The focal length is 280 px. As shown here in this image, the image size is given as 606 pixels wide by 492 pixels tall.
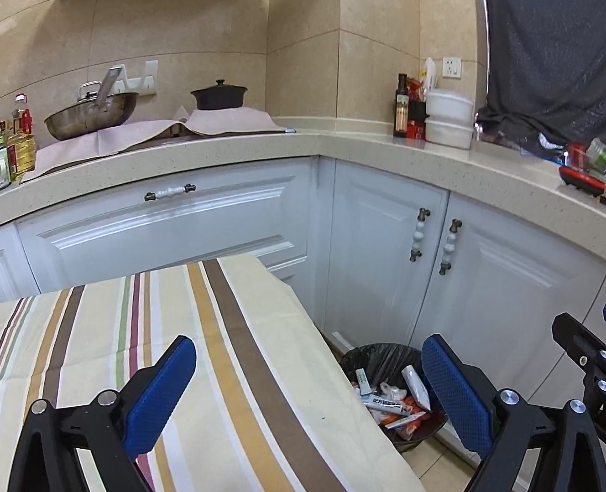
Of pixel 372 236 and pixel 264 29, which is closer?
pixel 372 236

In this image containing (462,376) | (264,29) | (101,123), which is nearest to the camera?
(462,376)

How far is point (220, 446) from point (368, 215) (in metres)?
0.590

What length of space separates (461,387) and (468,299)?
0.504 metres

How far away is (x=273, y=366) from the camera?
0.302 m

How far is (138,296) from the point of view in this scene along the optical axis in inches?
16.20

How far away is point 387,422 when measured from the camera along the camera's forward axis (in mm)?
502

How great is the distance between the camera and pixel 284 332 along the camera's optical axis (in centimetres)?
35.5

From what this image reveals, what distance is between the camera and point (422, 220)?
51.5 cm

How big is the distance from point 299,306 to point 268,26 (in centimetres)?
124.7

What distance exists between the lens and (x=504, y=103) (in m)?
0.759

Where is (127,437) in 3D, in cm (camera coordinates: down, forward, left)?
(5.3, 5.4, 5.0)

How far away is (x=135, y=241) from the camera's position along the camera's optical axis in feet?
1.838

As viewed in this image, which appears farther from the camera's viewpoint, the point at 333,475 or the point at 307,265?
the point at 307,265

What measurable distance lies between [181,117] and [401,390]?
1.076 metres

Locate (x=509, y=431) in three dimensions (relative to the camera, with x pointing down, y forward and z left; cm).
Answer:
(4.8, 4.7, -5.5)

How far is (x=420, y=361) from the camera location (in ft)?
1.938

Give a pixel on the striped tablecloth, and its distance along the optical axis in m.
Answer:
[227, 377], 0.282 m
